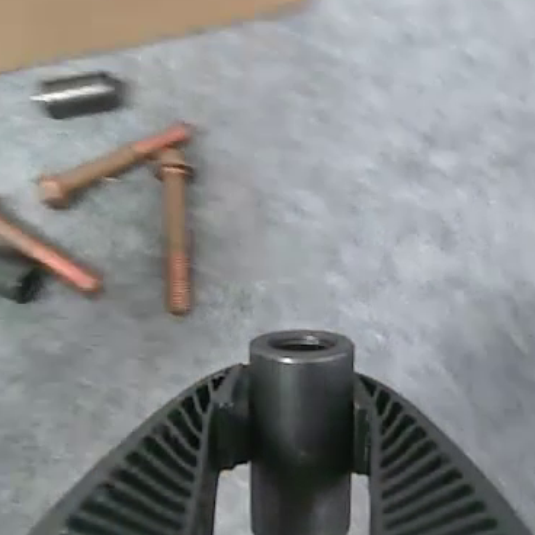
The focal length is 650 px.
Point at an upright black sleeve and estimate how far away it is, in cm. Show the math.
Pixel: (300, 476)
Opposite edges: (249, 440), (354, 440)
Apparent size = 354 - 249 = 105 px
True size: about 1.9 cm
Depth = focal length * true size / apparent size = 650 * 1.9 / 105 = 11.8 cm
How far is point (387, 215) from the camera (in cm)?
29.9
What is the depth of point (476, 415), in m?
0.265
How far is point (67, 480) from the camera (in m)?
0.260
